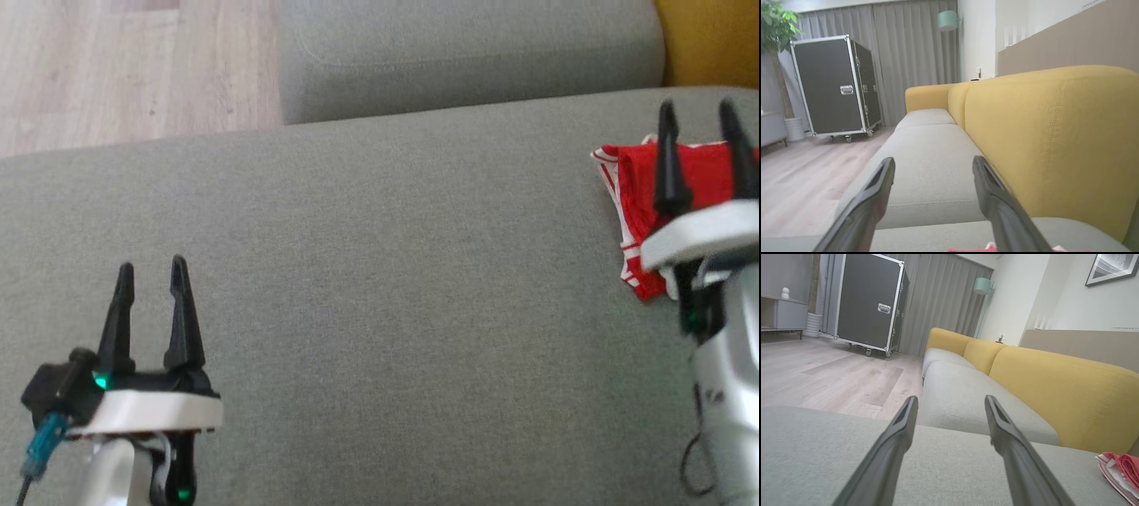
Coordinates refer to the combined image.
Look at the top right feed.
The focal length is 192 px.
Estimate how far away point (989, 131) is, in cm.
87.6
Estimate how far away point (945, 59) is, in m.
3.417
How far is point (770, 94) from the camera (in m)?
2.831
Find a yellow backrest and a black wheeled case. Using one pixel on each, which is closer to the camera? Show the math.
Yellow backrest: at (1056, 139), depth ≈ 46.1 cm
Black wheeled case: at (836, 84), depth ≈ 240.3 cm
Compare the depths: 46.1 < 240.3
Answer: yellow backrest
